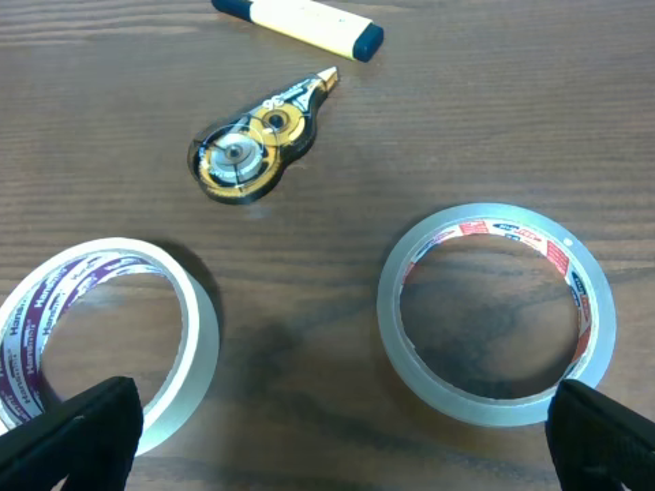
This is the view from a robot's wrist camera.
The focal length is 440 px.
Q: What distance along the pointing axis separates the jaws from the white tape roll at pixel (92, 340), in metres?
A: About 0.09 m.
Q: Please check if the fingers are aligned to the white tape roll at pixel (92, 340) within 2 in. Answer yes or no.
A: No.
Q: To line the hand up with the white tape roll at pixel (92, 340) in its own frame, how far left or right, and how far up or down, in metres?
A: 0.11 m left, 0.05 m down.
